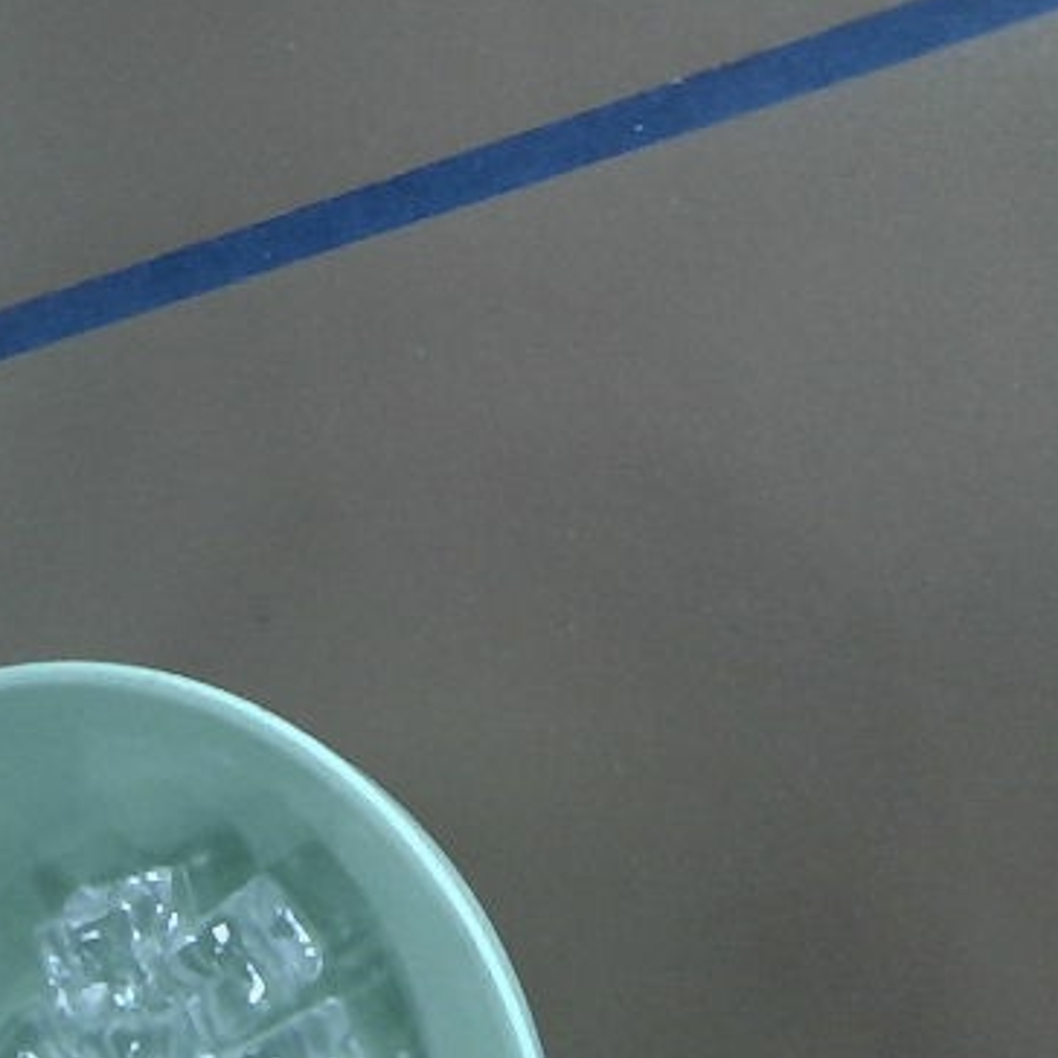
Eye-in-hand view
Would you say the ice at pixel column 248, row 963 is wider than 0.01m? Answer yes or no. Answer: Yes
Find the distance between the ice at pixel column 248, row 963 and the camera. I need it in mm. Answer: 222
